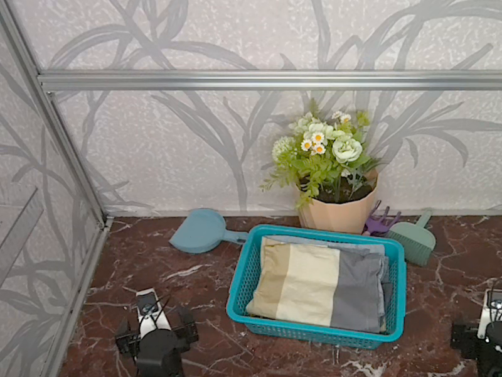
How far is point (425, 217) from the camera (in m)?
1.232
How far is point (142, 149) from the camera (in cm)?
112.0
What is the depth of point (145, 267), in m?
1.133
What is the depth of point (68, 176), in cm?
112.5
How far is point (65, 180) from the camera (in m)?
1.112
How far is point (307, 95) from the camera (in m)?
1.020
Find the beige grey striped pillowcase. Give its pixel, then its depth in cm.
(332, 284), 100.8 cm
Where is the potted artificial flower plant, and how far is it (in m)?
(325, 159), 0.912 m
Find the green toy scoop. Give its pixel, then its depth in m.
(418, 242), 1.167 m
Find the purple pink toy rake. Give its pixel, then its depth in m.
(376, 225), 1.212 m
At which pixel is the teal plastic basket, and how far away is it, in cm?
(288, 283), 99.7 cm
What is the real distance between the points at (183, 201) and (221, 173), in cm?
14.8
